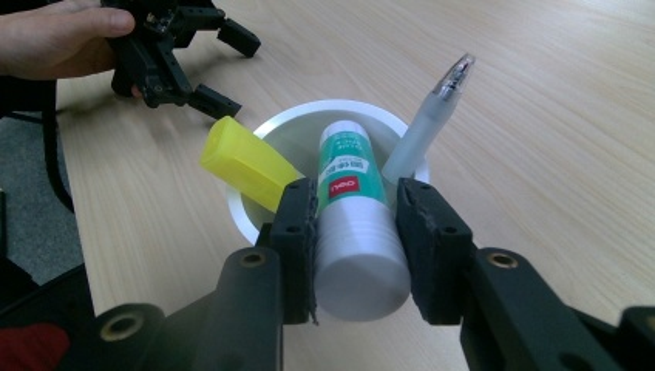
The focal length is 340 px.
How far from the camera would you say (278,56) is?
1.171ft

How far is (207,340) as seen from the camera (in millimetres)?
50

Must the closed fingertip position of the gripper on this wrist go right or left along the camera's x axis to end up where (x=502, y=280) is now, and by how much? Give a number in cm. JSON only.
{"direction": "right", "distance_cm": 2.4}

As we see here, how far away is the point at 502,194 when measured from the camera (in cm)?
23.1

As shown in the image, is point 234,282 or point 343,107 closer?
point 234,282

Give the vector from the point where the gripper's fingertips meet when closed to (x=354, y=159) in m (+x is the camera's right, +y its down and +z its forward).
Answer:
(0.001, -0.016, 0.009)

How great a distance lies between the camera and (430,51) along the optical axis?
32.8 centimetres

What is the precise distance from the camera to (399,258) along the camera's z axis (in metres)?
0.081

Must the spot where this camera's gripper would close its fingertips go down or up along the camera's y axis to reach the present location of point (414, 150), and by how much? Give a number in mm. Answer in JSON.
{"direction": "up", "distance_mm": 20}

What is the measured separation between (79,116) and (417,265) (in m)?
0.391

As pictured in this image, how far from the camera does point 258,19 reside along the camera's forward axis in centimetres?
40.6

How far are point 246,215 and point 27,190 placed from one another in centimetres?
150.5

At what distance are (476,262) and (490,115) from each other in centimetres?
24.0

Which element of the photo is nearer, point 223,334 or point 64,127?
point 223,334

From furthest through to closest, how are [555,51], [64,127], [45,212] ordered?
[45,212] → [64,127] → [555,51]

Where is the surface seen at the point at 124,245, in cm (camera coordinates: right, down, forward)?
(-15.0, 4.4, 24.8)

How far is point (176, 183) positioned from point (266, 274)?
0.239 metres

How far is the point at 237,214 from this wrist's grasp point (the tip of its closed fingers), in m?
0.053

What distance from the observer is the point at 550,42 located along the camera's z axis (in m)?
0.314

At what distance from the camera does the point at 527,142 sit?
0.829ft

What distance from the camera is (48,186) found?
1208 mm

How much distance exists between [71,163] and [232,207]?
0.840ft

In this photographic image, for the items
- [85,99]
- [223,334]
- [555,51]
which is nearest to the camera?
[223,334]

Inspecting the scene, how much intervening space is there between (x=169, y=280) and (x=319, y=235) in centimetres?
18.2

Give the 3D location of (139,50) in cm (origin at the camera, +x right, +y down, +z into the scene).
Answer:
(-14.3, -10.3, 25.5)

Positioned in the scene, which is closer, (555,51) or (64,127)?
(555,51)

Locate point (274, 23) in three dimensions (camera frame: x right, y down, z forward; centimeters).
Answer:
(-6.2, -19.0, 39.6)
